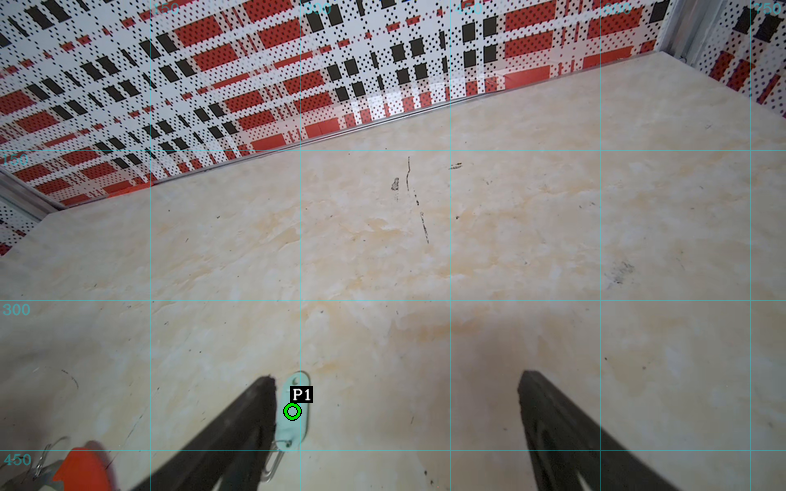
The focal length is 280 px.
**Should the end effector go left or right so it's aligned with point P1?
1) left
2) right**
1)

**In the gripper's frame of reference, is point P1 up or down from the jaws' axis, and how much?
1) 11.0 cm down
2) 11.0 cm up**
1)

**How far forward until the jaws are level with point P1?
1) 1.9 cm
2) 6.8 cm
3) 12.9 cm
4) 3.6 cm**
2)

